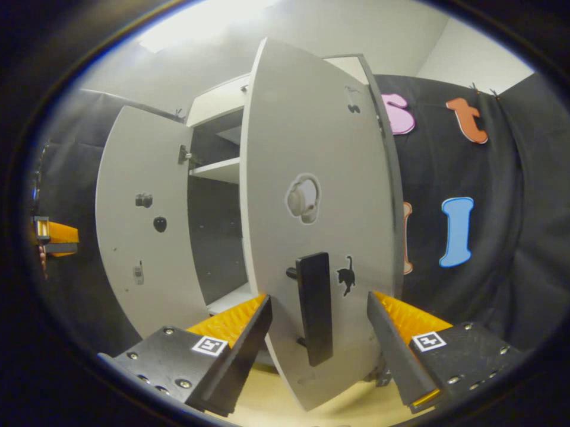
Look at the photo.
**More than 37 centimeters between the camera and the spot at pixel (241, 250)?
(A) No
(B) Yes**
B

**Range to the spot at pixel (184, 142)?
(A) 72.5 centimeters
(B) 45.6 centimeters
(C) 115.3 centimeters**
B

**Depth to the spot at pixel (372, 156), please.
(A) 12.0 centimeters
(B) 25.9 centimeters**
B

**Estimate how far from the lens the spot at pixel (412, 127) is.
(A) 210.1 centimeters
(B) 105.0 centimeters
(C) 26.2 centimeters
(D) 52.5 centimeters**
D

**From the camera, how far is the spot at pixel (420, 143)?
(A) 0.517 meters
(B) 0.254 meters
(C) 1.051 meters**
A

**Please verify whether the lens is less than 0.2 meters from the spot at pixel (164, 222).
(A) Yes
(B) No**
B

